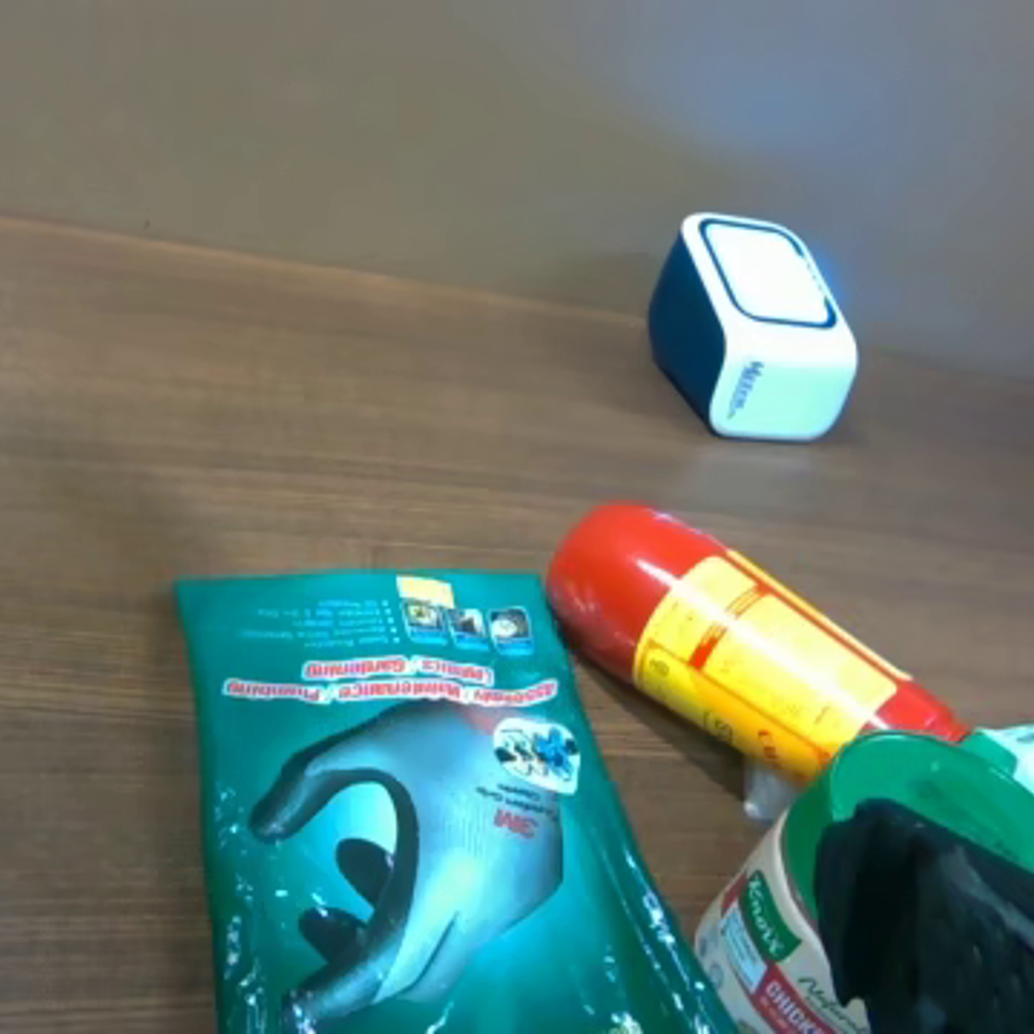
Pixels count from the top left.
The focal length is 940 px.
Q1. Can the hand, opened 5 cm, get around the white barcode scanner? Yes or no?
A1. No

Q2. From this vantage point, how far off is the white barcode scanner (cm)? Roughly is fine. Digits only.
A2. 51

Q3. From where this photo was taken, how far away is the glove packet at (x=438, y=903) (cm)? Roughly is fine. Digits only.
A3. 25

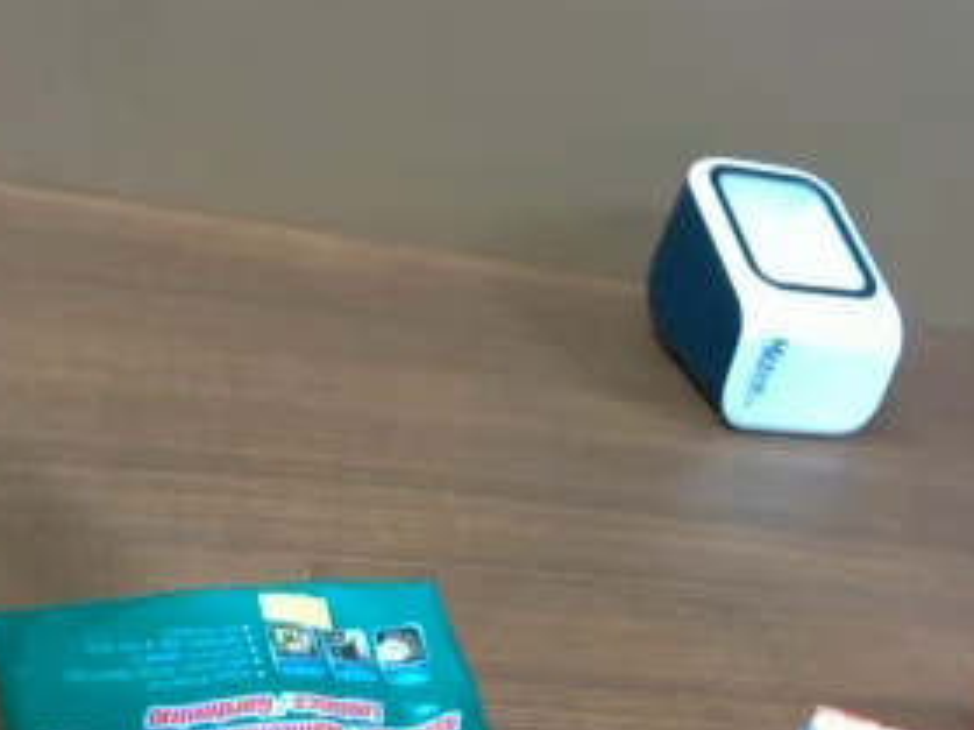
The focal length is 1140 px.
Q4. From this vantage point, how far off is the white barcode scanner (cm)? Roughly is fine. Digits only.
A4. 51

